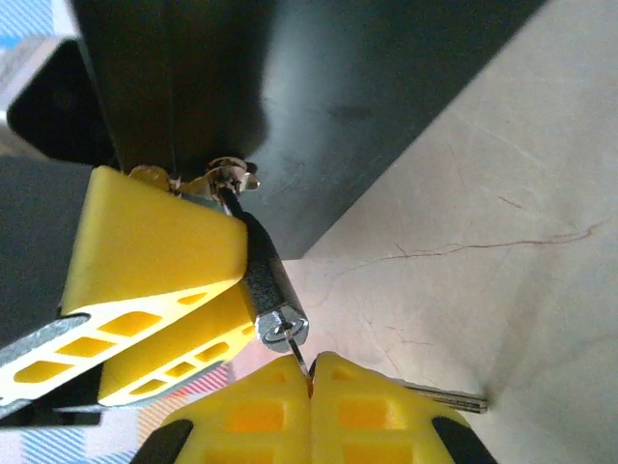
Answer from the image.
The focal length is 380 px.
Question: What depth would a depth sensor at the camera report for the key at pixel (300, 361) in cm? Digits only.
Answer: 8.4

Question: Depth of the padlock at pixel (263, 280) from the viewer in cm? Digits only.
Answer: 9.1

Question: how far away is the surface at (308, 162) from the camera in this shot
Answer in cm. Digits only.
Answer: 12.0

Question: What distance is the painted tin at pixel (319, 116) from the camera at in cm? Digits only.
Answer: 9.8

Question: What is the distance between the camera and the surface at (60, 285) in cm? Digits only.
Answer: 7.3

